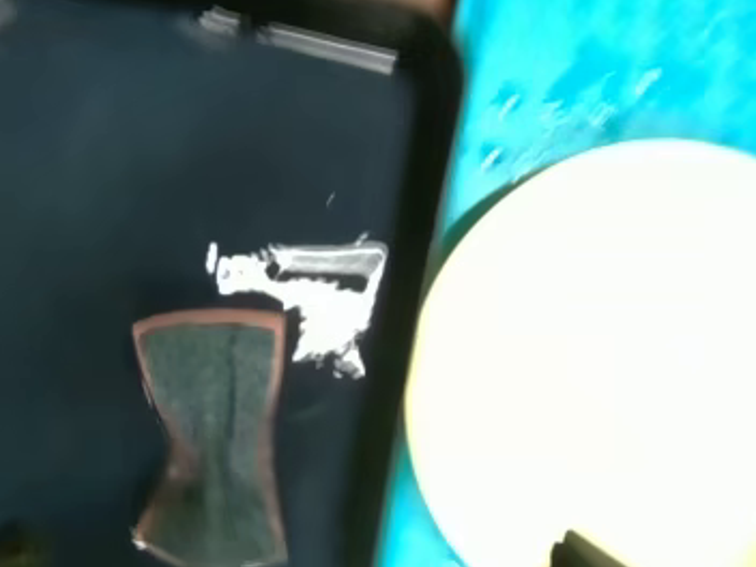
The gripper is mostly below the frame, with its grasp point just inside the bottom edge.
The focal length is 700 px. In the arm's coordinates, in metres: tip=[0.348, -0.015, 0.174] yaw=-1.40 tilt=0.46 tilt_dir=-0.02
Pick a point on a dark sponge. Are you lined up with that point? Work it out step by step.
Dark sponge: pixel (213, 439)
Where the gripper would land: (252, 400)
Gap right in the picture ≈ -0.015 m
Gap up in the picture ≈ -0.014 m
Picture right, in the arm's axes = (cos(yaw), sin(yaw)) = (cos(-1.40), sin(-1.40)) = (0.170, -0.985)
Picture up, in the arm's axes = (-sin(yaw), cos(yaw)) = (0.985, 0.170)
Move = gap right × picture right + gap up × picture up = -0.015 × (0.170, -0.985) + (-0.014) × (0.985, 0.170) = (-0.016, 0.012) m
Target = tip + move = (0.348, -0.015) + (-0.016, 0.012) = (0.332, -0.003) m
Distance to move = √((-0.016)² + 0.012²) = 0.02000 m
Lined up (within 0.02 m)? 0.02000 ≥ 0.02, so no
